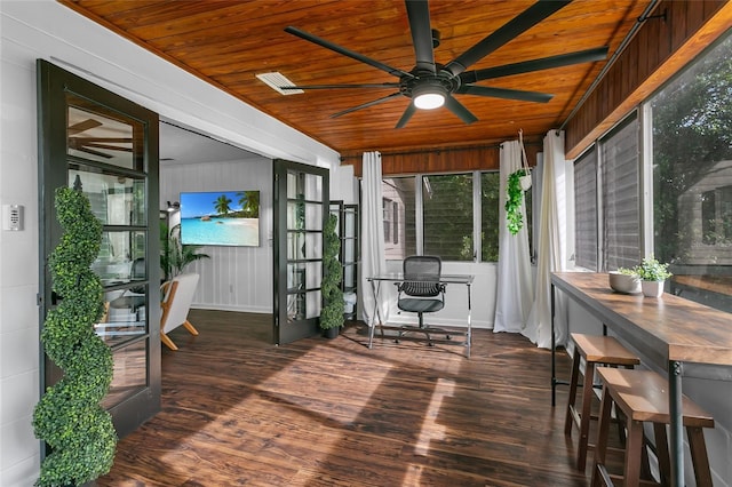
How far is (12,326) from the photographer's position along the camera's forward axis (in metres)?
1.80

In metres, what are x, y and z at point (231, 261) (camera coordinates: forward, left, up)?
(6.30, 2.28, -0.30)

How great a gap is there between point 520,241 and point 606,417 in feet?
10.4

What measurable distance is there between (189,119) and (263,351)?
249cm

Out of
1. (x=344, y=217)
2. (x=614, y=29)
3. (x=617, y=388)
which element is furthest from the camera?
(x=344, y=217)

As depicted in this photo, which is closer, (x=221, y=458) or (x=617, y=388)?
(x=617, y=388)

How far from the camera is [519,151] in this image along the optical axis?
15.4 ft

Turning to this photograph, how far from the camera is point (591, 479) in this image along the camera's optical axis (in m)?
1.75

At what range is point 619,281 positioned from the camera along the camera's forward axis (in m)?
1.96

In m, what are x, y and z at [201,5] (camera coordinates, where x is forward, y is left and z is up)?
(2.07, 0.91, 1.33)

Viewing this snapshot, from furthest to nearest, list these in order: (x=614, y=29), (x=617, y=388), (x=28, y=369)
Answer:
1. (x=614, y=29)
2. (x=28, y=369)
3. (x=617, y=388)

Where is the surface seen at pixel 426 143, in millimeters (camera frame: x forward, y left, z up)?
(5074, -819, 1365)

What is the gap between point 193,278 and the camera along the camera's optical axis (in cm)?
444

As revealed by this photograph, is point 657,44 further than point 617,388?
Yes

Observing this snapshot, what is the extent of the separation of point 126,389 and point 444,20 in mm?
3045

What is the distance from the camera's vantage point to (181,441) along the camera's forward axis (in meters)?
2.32

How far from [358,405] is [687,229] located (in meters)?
2.34

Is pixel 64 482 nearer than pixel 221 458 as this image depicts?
Yes

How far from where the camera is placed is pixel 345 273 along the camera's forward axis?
5.33 m

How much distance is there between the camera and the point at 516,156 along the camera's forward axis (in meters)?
4.71

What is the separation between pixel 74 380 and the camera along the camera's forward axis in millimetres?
1691

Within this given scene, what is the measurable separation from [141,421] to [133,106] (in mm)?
2090

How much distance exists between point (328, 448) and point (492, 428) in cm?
108
